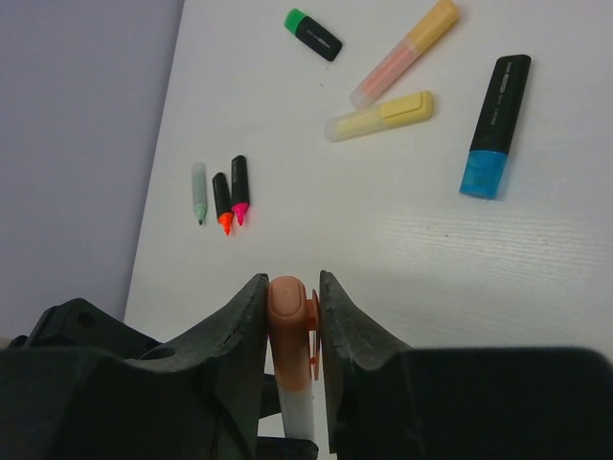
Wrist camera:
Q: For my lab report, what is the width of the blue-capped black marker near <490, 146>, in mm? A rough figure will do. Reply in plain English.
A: Close to 25 mm.
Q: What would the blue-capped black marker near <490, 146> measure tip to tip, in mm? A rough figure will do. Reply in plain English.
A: It's about 104 mm long.
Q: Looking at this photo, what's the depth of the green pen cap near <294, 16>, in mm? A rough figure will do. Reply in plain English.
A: The green pen cap near <294, 16> sits about 452 mm away.
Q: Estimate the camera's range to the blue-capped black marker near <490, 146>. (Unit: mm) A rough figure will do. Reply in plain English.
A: Roughly 266 mm from the viewpoint.
